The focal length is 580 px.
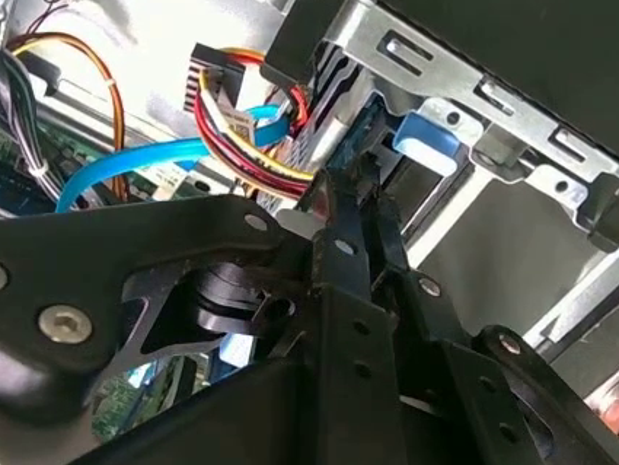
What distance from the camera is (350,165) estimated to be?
159mm

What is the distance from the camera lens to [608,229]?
146 mm

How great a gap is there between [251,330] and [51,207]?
23.5 cm

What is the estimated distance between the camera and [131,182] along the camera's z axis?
0.28 metres

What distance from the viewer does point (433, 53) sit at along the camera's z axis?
125 mm

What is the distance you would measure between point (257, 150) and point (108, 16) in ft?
0.57

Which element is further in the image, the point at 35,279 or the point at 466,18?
the point at 466,18

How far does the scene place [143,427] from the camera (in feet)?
0.22

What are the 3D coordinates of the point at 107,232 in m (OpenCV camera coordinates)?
(-0.031, 0.000, 0.088)

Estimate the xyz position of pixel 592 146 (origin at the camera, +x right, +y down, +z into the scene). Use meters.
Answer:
(0.066, -0.020, 0.135)

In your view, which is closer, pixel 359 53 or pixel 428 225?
pixel 359 53

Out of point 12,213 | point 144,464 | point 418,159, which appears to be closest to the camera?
point 144,464

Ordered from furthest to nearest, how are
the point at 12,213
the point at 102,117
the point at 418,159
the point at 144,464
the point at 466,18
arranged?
the point at 102,117 > the point at 12,213 > the point at 418,159 > the point at 466,18 > the point at 144,464

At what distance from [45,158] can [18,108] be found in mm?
24

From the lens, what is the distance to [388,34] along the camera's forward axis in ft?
0.40

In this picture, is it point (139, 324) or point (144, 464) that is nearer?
point (144, 464)

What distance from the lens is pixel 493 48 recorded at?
4.71 inches

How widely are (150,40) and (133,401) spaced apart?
9.52 inches

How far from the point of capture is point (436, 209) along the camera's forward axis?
0.16 m

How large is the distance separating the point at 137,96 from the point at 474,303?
7.85 inches

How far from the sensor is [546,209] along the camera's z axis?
0.22 m

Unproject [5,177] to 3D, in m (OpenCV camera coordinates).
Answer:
(-0.161, -0.029, 0.304)

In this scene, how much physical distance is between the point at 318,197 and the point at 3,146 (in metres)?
0.23
